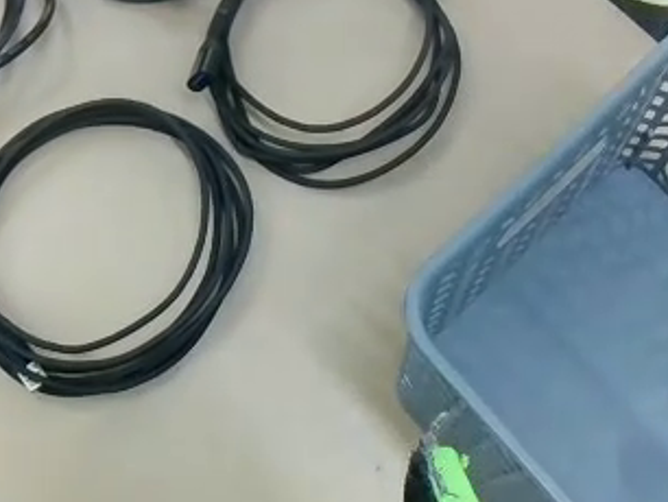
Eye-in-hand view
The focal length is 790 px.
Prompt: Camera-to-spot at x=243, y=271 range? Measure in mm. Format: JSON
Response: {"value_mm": 419}

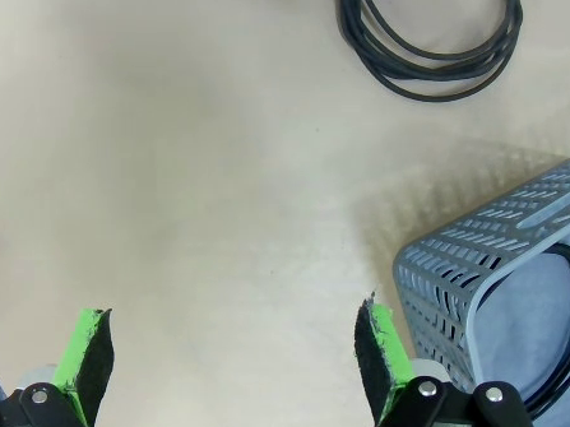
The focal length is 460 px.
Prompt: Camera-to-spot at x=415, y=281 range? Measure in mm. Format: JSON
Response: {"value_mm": 274}

